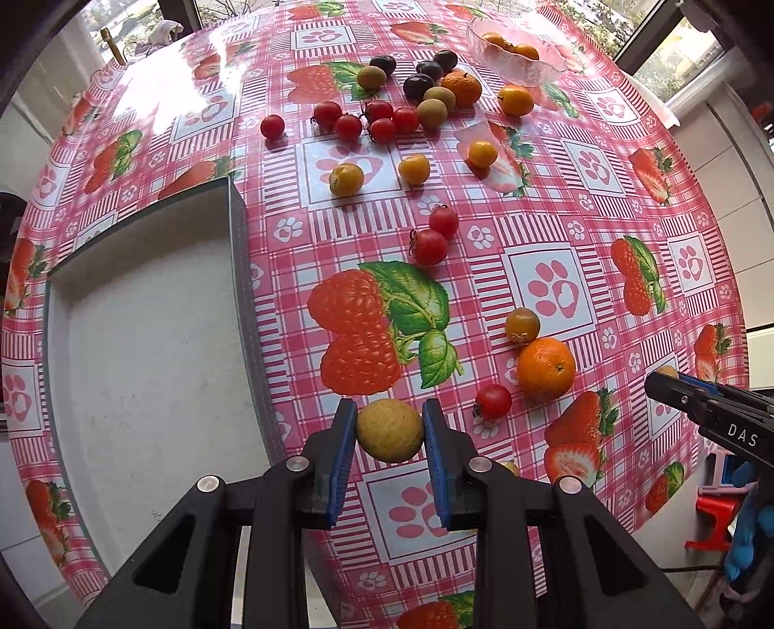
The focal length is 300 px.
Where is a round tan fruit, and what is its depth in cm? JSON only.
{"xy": [389, 435], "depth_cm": 10.3}
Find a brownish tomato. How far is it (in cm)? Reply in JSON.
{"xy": [523, 325], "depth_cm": 16.9}
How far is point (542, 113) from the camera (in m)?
0.23
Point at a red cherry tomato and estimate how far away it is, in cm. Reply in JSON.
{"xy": [493, 401], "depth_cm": 16.1}
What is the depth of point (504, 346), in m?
0.18
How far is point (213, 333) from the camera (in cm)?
16.3
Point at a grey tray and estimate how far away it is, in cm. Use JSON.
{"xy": [237, 270], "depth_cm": 14.1}
